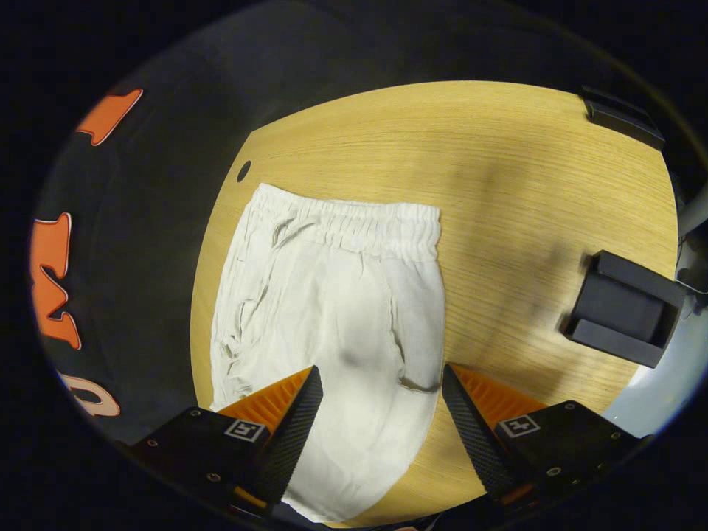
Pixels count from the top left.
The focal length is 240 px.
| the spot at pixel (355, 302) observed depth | 17.3 cm |
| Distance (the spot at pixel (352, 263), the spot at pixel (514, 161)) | 15.2 cm |
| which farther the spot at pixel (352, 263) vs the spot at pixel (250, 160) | the spot at pixel (250, 160) |
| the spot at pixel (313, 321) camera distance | 19.6 cm |
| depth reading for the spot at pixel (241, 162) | 46.5 cm |
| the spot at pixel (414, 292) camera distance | 14.9 cm |
